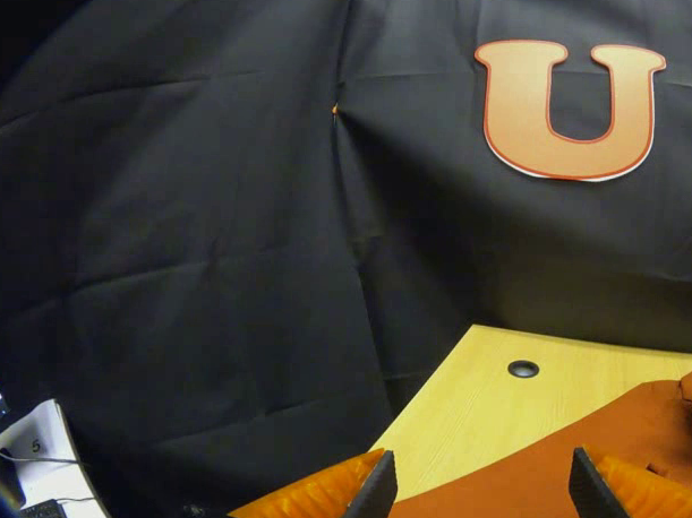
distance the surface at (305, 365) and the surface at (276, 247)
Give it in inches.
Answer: Roughly 10 inches.
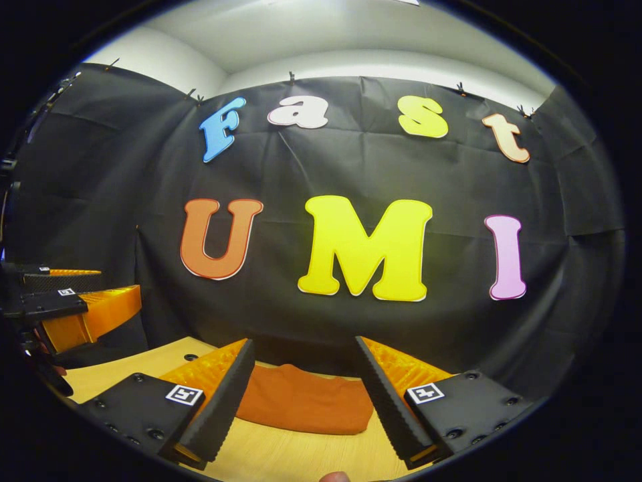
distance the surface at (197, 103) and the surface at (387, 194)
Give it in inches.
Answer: Roughly 43 inches.
